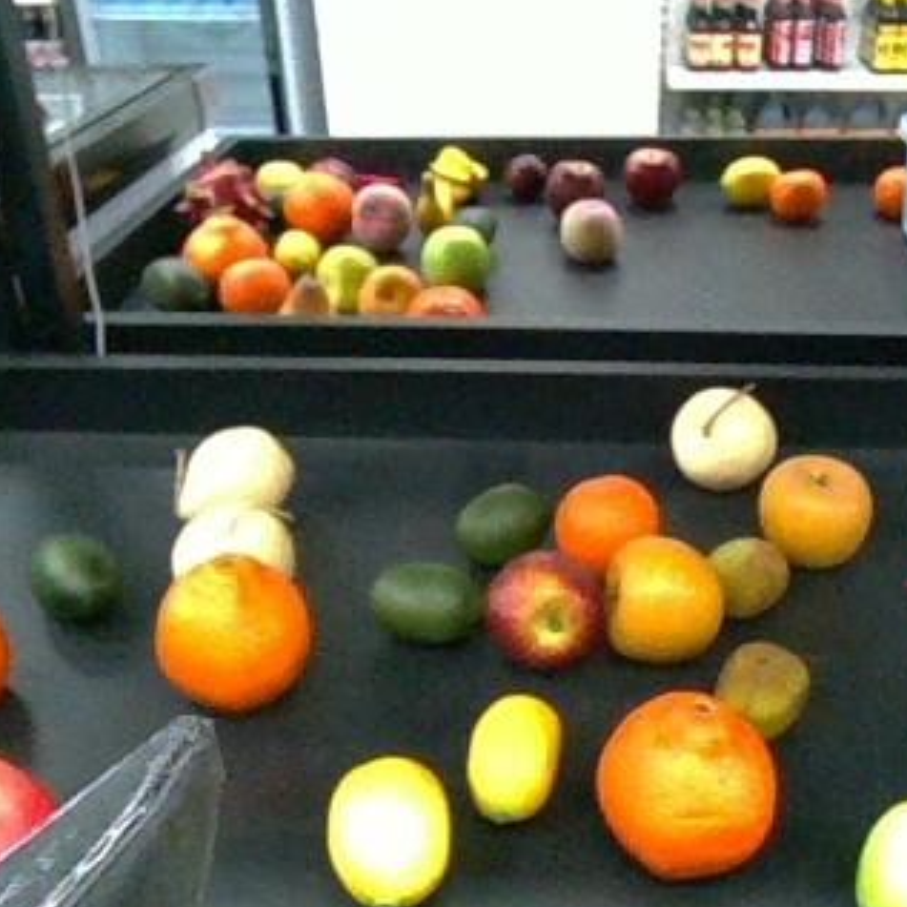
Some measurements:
Which of the two gets the larger horizontal pixel coordinate, the lemon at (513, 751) or the orange at (685, 779)?
[A] the orange [B] the lemon

A

Would choosing the orange at (685, 779) be an error if the request was for whichever of the orange at (685, 779) and the lemon is further right in the image?
[A] yes [B] no

B

